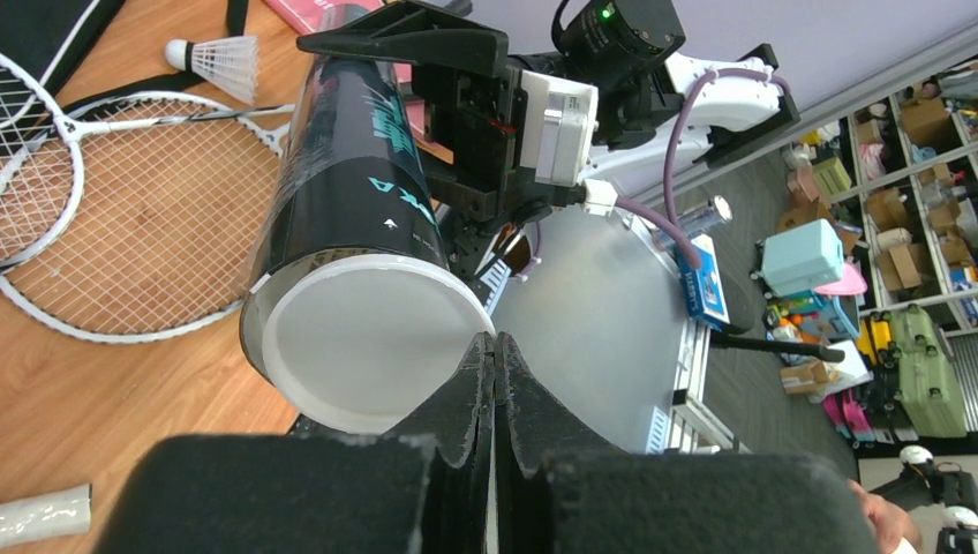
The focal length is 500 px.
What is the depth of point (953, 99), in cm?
448.2
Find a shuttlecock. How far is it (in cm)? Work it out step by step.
Position in the image: (222, 60)
Edge pixels: (180, 70), (256, 70)
Span in the image = 256 - 180 = 76 px
Physical span: about 7.0 cm
Depth = focal length * physical span / span in the image = 500 * 7.0 / 76 = 46.1 cm
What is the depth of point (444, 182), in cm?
33.0
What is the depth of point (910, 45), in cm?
61.8
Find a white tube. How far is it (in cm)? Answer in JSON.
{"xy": [45, 516], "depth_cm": 31.0}
